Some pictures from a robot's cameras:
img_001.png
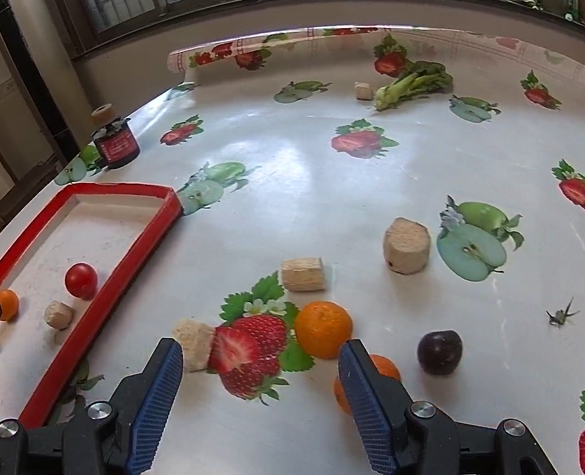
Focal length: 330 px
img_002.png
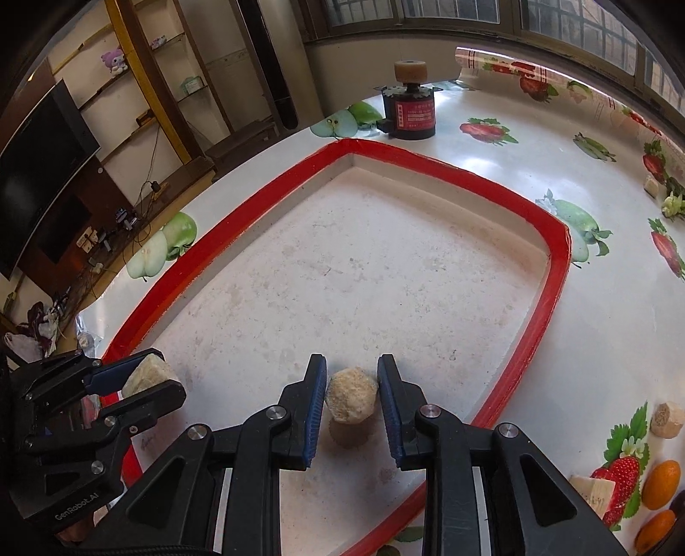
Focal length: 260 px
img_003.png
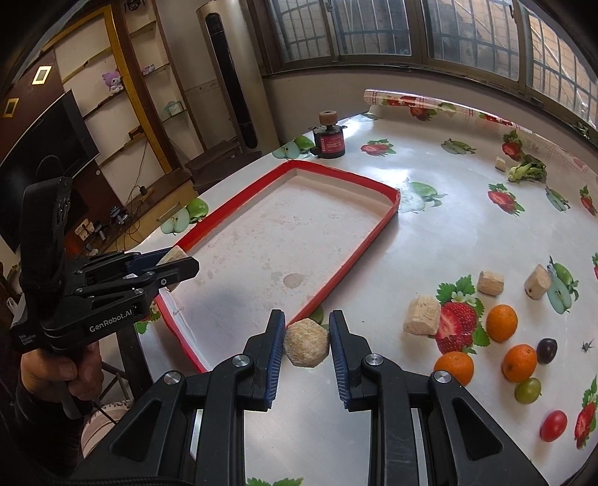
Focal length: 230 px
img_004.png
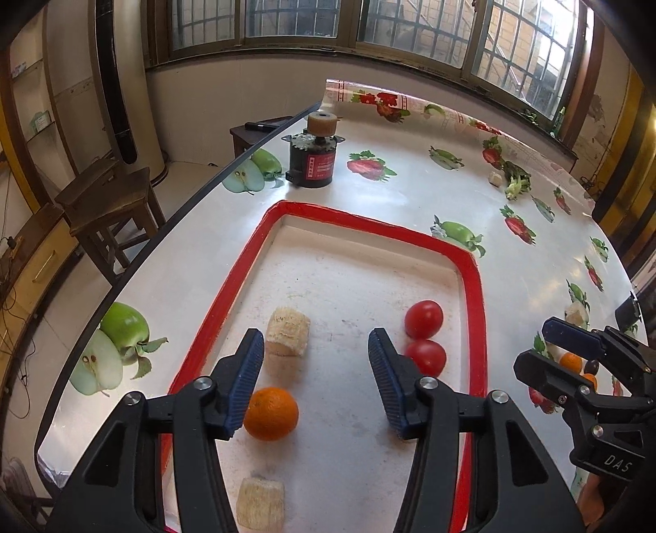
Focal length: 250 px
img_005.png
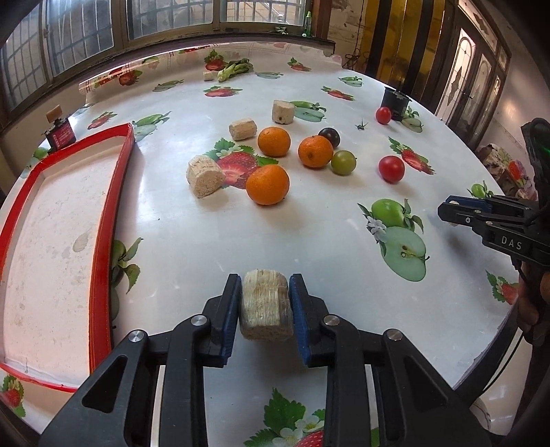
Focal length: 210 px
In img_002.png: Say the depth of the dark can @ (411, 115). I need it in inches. 8.8
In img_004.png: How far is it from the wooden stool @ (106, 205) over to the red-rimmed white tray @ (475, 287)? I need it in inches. 43.2
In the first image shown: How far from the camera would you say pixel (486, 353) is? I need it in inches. 6.9
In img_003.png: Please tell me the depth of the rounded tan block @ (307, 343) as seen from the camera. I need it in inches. 4.2
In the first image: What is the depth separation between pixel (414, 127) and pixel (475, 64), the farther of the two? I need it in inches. 3.1
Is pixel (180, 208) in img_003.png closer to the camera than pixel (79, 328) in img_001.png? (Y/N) N
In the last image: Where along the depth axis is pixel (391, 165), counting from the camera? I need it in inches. 7.8
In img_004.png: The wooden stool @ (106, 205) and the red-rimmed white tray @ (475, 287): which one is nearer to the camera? red-rimmed white tray
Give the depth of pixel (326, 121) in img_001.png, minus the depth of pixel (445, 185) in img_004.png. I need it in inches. 2.3
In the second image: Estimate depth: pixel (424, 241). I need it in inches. 6.5
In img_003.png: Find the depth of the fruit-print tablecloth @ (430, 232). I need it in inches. 10.0
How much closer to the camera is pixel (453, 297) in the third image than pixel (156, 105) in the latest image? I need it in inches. 5.5
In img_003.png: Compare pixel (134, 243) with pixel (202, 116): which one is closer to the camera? pixel (134, 243)
